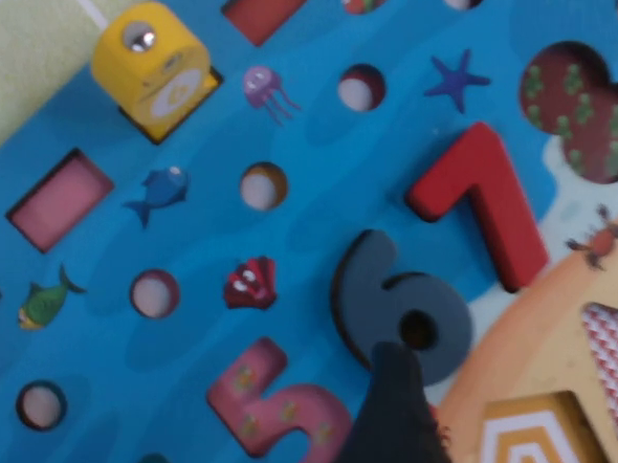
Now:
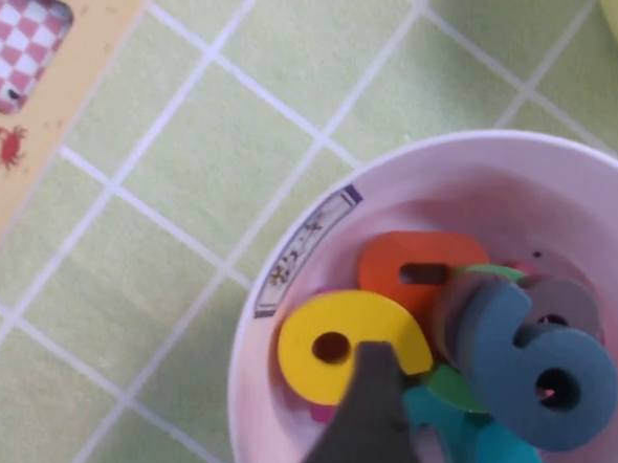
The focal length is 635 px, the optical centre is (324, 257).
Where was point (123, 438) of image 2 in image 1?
out of view
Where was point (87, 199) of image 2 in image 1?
out of view
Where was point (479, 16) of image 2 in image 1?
out of view
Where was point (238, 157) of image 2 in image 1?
out of view
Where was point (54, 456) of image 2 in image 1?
out of view
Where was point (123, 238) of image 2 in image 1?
out of view
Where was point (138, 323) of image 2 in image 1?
out of view
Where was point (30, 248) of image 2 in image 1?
out of view
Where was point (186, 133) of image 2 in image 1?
out of view
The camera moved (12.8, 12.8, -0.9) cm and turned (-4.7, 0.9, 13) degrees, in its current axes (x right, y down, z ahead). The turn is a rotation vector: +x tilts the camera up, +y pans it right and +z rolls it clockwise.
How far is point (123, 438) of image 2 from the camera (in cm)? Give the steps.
In image 1: out of view, so can't triangulate
Depth ≈ 19.5 cm
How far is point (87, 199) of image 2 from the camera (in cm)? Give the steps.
In image 1: out of view, so can't triangulate
Depth ≈ 19.1 cm
